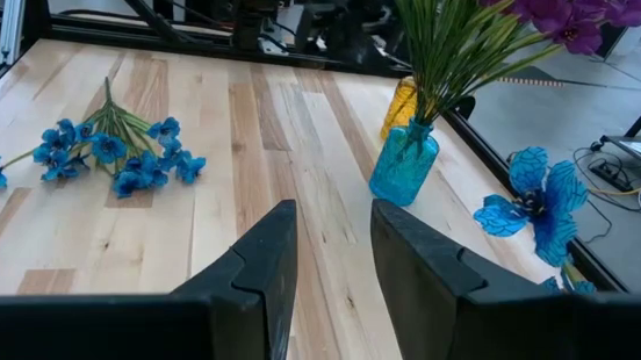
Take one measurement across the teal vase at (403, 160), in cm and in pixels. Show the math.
Real size ≈ 6.1 cm
Opposite edges: (381, 151), (428, 171)
Apparent size = sqrt((428 - 381)^2 + (171 - 151)^2) = 51 px
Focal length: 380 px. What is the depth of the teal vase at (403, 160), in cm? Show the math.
Distance from the camera = focal length * real size / apparent size = 380 * 6.1 / 51 = 45.5 cm
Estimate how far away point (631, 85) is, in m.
4.170
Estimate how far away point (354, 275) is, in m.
0.375
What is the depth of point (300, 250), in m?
0.387
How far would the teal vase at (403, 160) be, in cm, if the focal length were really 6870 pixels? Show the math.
Distance from the camera = focal length * real size / apparent size = 6870 * 6.1 / 51 = 821.7 cm
